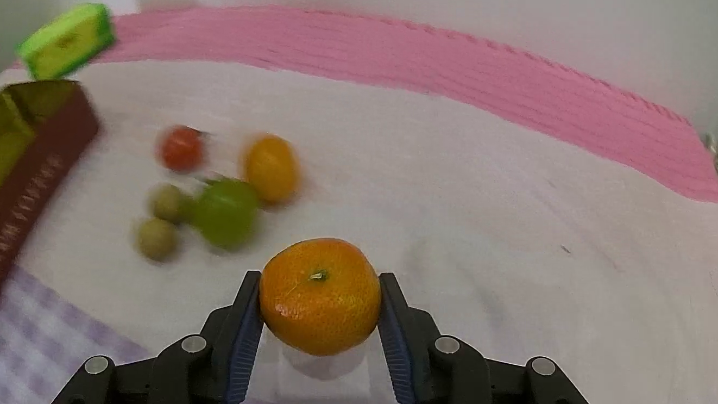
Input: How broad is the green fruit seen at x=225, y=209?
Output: The green fruit seen at x=225, y=209: about 33 millimetres.
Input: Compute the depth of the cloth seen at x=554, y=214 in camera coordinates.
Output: Roughly 190 millimetres.
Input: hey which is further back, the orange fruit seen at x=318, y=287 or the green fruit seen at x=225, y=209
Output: The green fruit lies farther out.
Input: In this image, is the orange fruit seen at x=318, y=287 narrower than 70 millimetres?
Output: Yes.
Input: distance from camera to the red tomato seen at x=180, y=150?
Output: It's about 200 millimetres away.
